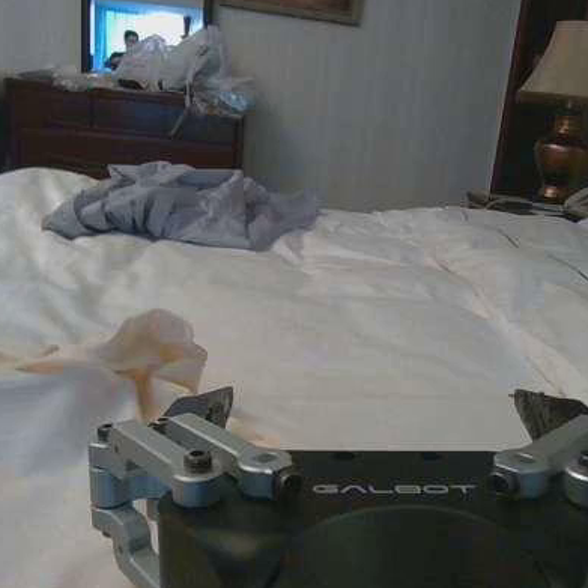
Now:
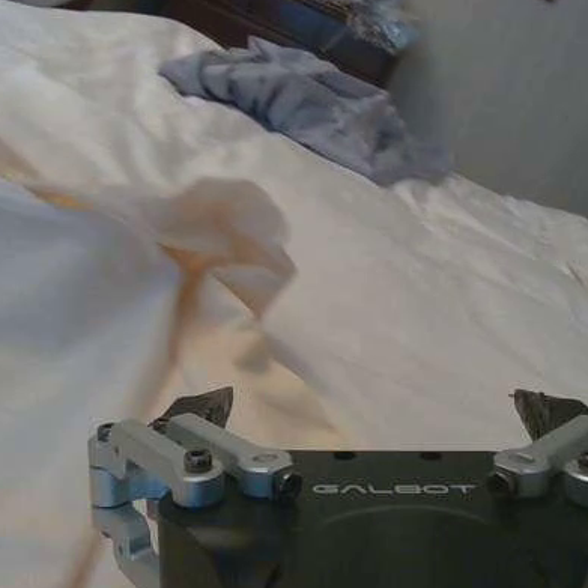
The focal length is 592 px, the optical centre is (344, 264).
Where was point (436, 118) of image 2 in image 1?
[299, 157]
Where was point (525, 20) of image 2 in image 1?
[342, 48]
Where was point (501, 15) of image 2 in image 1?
[320, 51]
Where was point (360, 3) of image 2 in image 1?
[192, 84]
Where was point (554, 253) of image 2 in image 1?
[418, 250]
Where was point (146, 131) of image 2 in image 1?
[60, 287]
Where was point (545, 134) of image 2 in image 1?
[397, 138]
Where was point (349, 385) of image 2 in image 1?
[270, 411]
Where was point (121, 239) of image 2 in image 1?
[89, 378]
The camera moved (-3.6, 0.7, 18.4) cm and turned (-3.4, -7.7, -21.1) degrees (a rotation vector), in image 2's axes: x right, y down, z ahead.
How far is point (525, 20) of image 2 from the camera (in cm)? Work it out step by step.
Match in image 1: (342, 48)
Lens distortion: small
Corrected for the turn = (342, 48) rotated by (3.4, 7.7, 21.1) degrees = (509, 33)
Disparity in x = 509 - 525 = -16 px
Pixels from centre = 509 - 344 = 165 px
Depth = (focal length * move right - pixels from centre * move ahead) / disparity = (592 * (-3.6) - 165 * 18.4) / (-16) = (-2131.2 - 3036) / (-16) = -5167.2 / (-16) = 322.9 cm
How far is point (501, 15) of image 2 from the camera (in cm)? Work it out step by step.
Match in image 1: (320, 51)
Lens distortion: small
Corrected for the turn = (320, 51) rotated by (3.4, 7.7, 21.1) degrees = (486, 29)
Disparity in x = 486 - 501 = -15 px
Pixels from centre = 486 - 344 = 142 px
Depth = (focal length * move right - pixels from centre * move ahead) / disparity = (592 * (-3.6) - 142 * 18.4) / (-15) = (-2131.2 - 2612.8) / (-15) = -4744 / (-15) = 316.3 cm
